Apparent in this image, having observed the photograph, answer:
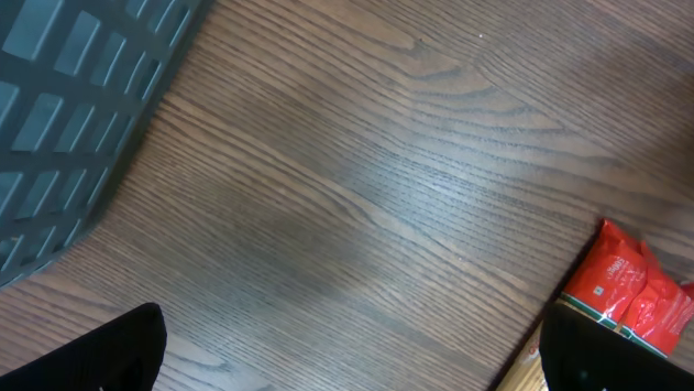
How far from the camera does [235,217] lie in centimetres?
27.1

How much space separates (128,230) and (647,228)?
15.95 inches

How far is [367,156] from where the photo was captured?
0.889ft

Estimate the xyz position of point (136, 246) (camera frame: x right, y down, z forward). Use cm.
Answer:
(-15.9, 3.8, 26.9)

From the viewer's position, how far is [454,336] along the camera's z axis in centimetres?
28.1

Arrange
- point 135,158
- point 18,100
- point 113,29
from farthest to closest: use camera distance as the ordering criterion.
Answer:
point 135,158, point 113,29, point 18,100

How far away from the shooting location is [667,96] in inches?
10.85

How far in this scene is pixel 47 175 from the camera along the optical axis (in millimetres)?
167

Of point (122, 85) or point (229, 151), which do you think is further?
point (229, 151)

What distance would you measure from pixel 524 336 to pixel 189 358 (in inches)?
10.40

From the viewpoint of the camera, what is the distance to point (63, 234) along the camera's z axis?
0.211 m

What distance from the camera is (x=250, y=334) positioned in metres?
0.276

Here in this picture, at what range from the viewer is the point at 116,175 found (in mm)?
245

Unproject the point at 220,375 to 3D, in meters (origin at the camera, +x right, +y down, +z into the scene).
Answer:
(-0.099, 0.140, 0.277)

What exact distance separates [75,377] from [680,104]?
390mm

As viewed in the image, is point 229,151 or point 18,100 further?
point 229,151

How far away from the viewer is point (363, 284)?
0.276 meters

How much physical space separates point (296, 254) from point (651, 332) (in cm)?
26.0

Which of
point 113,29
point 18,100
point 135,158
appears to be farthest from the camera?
point 135,158

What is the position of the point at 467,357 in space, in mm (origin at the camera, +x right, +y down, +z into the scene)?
(96, 129, 282)

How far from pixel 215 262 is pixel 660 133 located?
0.361m

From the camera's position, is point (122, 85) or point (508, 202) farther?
point (508, 202)

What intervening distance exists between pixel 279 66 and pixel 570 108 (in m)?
0.225
